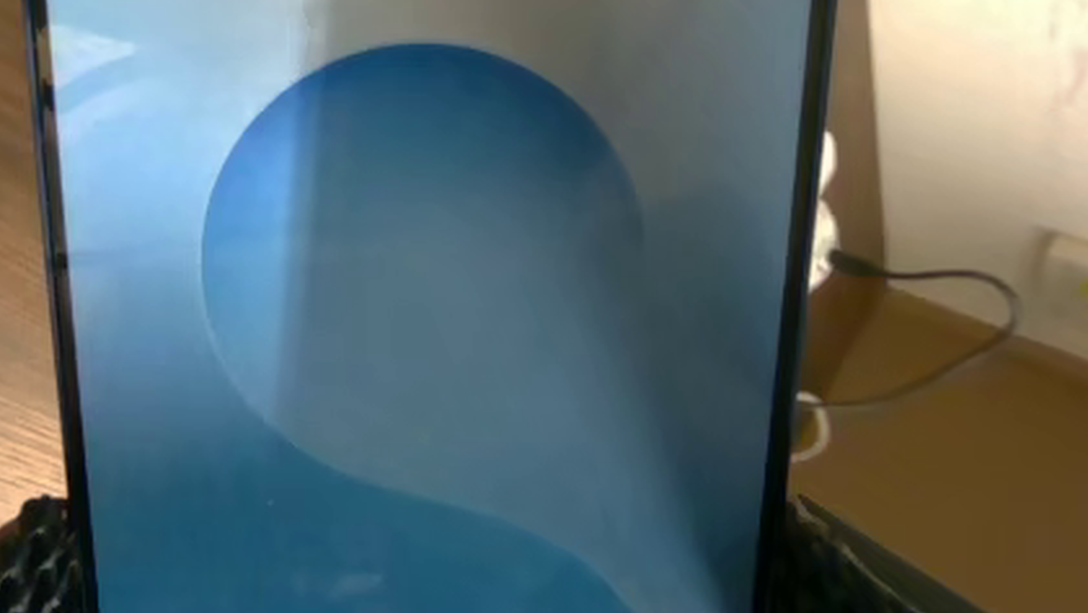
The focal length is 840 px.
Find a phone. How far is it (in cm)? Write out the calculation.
Position in the image: (432, 9)
Opposite edges: (47, 245), (807, 245)
Apparent size = 807 - 47 = 760 px
True size ~ 7.3 cm
Distance from the camera = focal length * true size / apparent size = 840 * 7.3 / 760 = 8.1 cm
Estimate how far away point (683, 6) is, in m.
0.077
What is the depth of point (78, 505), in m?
0.085
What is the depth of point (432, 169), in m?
0.080
